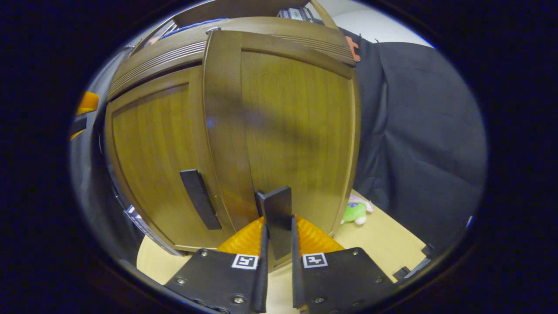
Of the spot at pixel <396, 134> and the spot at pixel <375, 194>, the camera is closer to the spot at pixel <396, 134>.
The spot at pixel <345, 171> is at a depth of 29cm.
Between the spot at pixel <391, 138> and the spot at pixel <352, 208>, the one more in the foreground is the spot at pixel <352, 208>.
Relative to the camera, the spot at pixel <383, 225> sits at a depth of 40cm.
